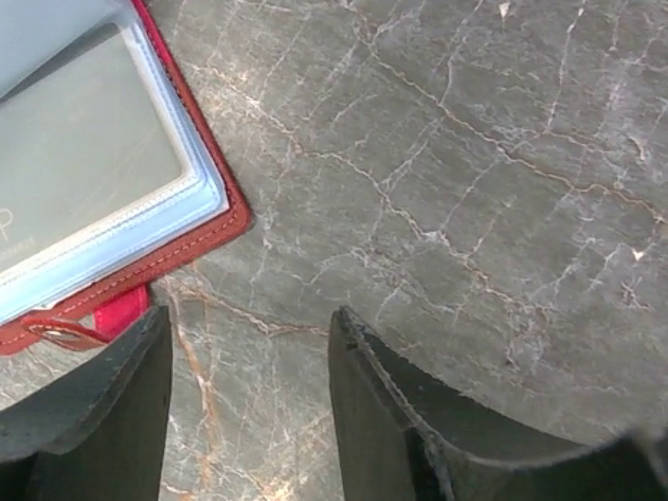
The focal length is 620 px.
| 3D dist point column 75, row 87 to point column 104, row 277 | 61mm |
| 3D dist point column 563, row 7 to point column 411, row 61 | 43mm |
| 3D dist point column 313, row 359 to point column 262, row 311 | 22mm |
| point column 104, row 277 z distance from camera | 193mm |
